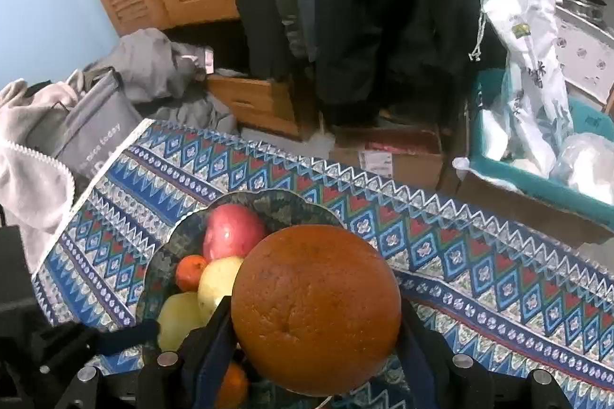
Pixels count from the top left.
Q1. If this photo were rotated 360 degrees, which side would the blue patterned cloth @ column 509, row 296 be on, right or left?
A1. right

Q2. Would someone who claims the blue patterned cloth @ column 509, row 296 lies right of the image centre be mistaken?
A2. no

